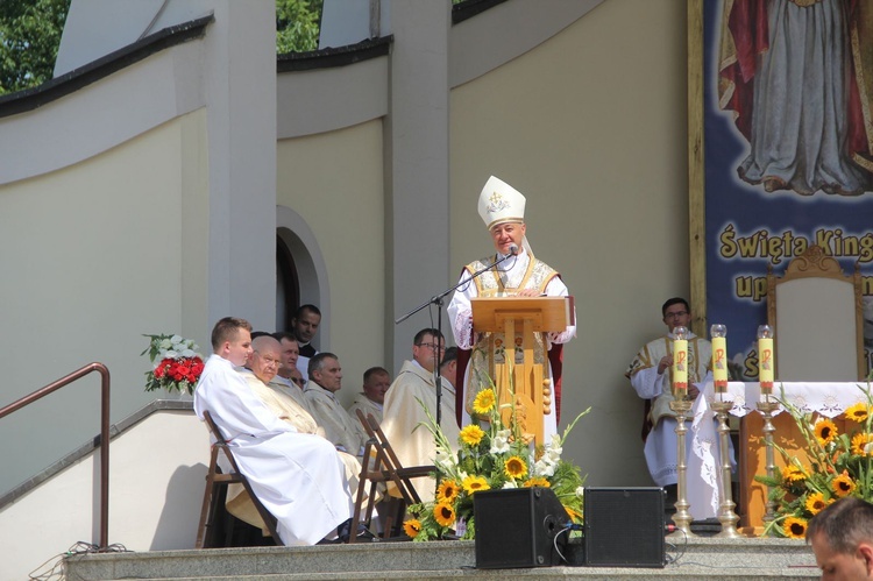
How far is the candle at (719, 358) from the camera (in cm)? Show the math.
Opposite edges: (717, 323), (721, 393)
True span ~ 31.8 cm
Apparent span = sqrt((721 - 717)**2 + (393 - 323)**2) = 70 px
Focal length ~ 2950 px
Distance = focal length * true span / apparent span = 2950 * 31.8 / 70 = 1340.1 cm
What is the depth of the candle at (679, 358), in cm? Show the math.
Opposite edges: (680, 326), (680, 399)
True span ~ 33.1 cm
Apparent span = 399 - 326 = 73 px
Distance = focal length * true span / apparent span = 2950 * 33.1 / 73 = 1337.6 cm
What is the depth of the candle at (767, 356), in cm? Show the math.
Opposite edges: (765, 325), (766, 395)
True span ~ 32.1 cm
Apparent span = sqrt((766 - 765)**2 + (395 - 325)**2) = 70 px
Distance = focal length * true span / apparent span = 2950 * 32.1 / 70 = 1352.8 cm
